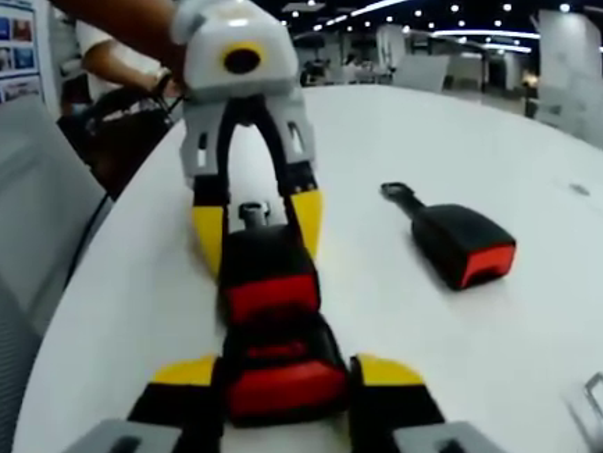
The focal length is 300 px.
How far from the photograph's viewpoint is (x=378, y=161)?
0.362m

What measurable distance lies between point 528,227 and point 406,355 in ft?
0.619

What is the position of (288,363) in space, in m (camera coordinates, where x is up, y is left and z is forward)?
(-0.051, 0.004, 0.101)

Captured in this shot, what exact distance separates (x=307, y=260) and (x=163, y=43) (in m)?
0.232

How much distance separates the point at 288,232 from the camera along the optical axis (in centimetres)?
18.6

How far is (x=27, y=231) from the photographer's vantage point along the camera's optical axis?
183 mm

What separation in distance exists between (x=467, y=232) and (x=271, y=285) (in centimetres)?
12.2

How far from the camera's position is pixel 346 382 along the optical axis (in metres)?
0.101

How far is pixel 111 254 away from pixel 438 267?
0.849ft

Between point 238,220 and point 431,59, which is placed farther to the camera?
point 431,59

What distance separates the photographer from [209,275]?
189mm

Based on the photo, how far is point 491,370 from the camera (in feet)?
0.358

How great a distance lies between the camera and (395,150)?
40.1 centimetres

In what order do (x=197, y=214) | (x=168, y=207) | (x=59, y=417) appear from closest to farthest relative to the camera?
1. (x=59, y=417)
2. (x=197, y=214)
3. (x=168, y=207)

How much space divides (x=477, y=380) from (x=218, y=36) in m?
0.227

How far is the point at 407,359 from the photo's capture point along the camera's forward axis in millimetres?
124

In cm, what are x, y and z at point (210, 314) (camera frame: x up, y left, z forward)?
(-5.1, 5.2, 15.9)

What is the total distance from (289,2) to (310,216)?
6510mm

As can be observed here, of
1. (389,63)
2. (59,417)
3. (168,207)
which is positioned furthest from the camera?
(389,63)

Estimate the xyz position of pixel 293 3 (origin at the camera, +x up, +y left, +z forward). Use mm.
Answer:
(4671, 52, 4830)

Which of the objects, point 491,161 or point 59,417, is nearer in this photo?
point 59,417

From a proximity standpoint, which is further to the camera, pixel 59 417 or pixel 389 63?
pixel 389 63

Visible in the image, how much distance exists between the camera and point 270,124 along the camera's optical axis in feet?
0.660
